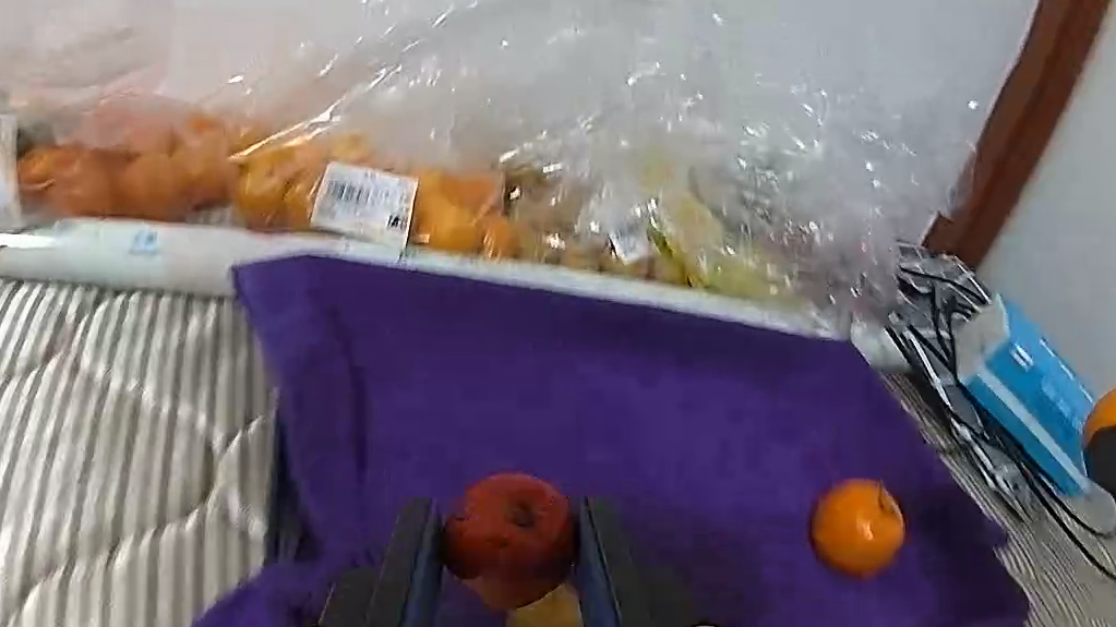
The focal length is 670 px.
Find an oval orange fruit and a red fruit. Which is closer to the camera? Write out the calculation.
Oval orange fruit: pixel (859, 526), depth ≈ 25.7 cm
Red fruit: pixel (514, 535), depth ≈ 10.7 cm
Comparison: 10.7 < 25.7
Closer to the camera: red fruit
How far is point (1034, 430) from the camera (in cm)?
38.4
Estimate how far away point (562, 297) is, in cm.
32.5
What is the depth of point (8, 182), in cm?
22.9
